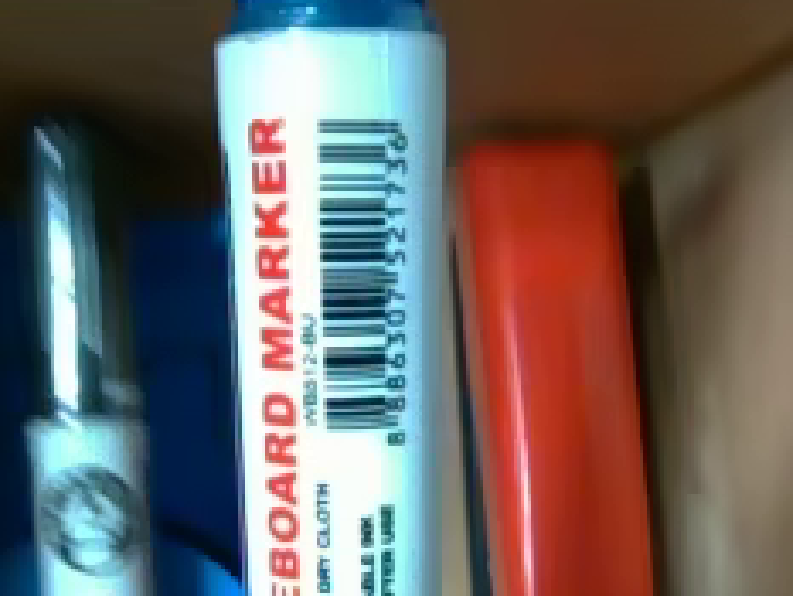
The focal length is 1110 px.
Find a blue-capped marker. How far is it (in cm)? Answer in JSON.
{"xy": [335, 45], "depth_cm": 6.8}
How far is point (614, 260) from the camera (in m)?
0.160
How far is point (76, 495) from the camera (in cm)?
14.2
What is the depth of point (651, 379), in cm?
17.1
